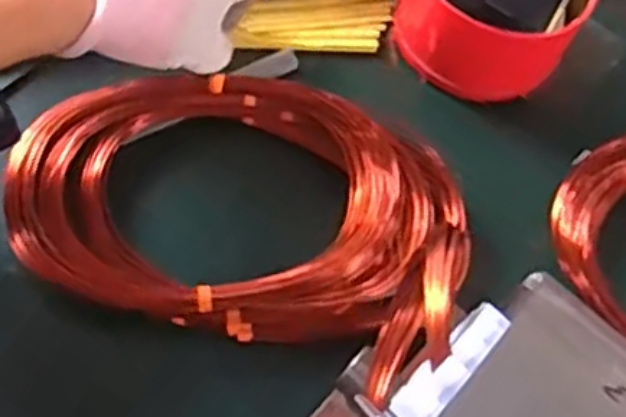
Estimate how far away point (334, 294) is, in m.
0.423
